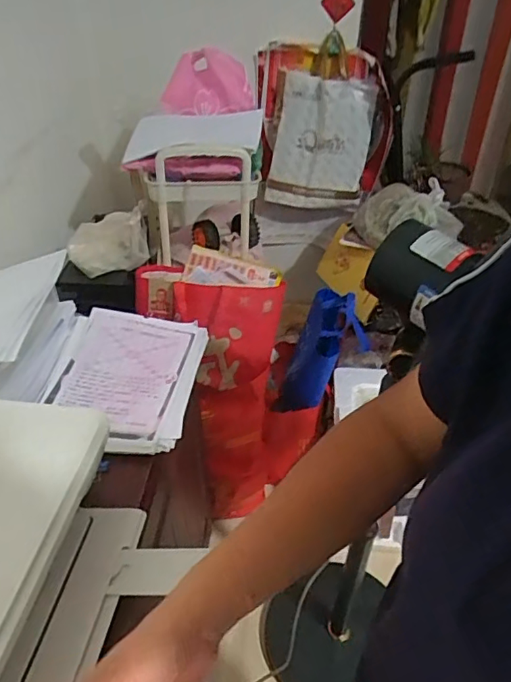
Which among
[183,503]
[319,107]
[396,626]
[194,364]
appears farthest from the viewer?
[319,107]

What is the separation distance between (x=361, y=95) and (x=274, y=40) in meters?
0.282

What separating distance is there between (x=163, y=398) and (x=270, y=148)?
980 millimetres

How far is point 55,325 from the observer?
1011 mm

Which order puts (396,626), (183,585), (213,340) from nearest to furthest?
(396,626) < (183,585) < (213,340)

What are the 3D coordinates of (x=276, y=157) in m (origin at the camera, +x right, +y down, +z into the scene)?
(0.062, -0.548, 1.609)

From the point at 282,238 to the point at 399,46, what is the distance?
1.227 meters

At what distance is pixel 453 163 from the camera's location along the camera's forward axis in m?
2.594

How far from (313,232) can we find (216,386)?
777mm

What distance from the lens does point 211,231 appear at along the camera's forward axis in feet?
4.294

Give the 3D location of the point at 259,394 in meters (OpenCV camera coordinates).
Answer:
(0.011, 0.138, 1.376)

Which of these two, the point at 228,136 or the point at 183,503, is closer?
the point at 228,136

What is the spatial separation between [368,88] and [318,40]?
0.618 ft

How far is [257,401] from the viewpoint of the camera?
1377 millimetres

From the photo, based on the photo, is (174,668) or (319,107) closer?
(174,668)

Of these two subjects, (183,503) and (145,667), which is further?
(183,503)

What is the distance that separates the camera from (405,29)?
2361 mm

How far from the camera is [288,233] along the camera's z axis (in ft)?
6.058

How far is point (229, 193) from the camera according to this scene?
3.874 ft

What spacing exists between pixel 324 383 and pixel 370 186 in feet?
2.123

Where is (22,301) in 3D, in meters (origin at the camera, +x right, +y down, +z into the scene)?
(-0.439, -0.075, 1.012)

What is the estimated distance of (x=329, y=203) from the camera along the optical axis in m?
1.677

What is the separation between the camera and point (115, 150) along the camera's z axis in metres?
1.629
